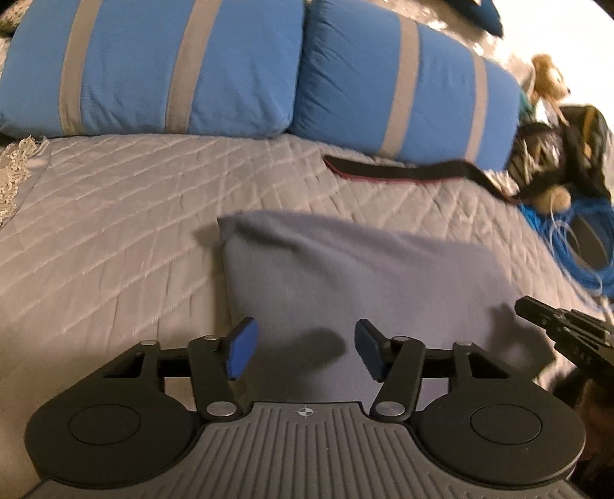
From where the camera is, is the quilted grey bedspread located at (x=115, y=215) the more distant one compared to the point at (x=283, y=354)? yes
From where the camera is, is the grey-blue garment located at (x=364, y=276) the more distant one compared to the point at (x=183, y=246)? no
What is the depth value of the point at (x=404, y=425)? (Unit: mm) Looks like 57 millimetres.
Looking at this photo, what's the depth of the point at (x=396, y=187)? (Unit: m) That's 0.495 metres.
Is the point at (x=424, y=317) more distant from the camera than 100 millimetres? yes
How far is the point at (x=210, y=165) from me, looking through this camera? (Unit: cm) Estimated at 39.5 centimetres.
